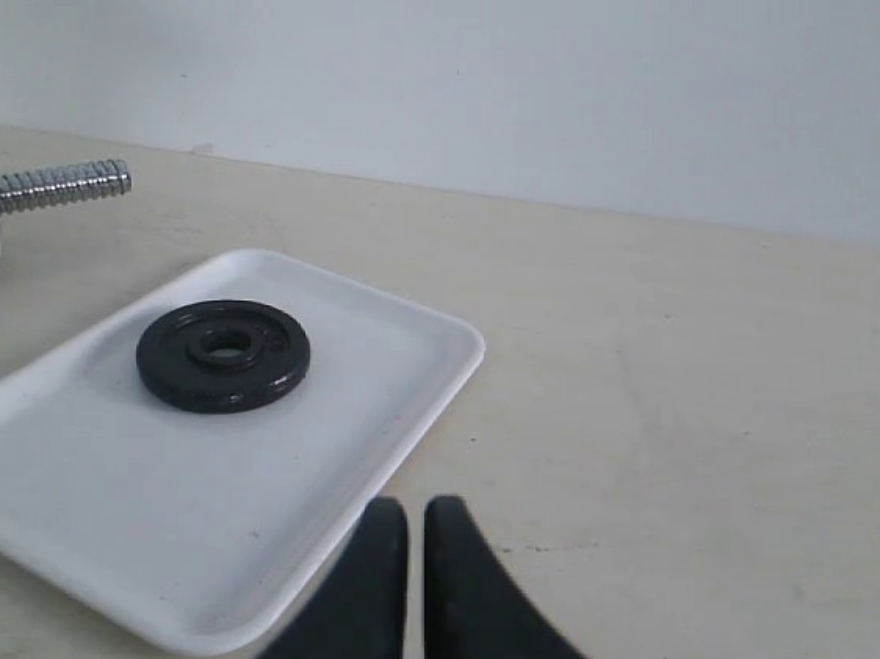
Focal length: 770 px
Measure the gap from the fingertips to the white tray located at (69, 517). 0.268 m from the fingertips.
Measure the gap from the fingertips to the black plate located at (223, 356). 0.339 m from the fingertips.
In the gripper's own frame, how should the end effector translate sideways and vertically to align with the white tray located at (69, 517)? To line the gripper up with the white tray located at (69, 517) in its own frame, it should move 0.151 m to the left and 0.116 m down.
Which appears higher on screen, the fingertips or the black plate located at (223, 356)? The black plate located at (223, 356) is higher in the camera image.
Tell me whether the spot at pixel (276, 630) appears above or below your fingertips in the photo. The spot at pixel (276, 630) appears below the fingertips in the photo.
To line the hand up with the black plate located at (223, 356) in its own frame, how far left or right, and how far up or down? Move 0.111 m to the left and 0.088 m down.
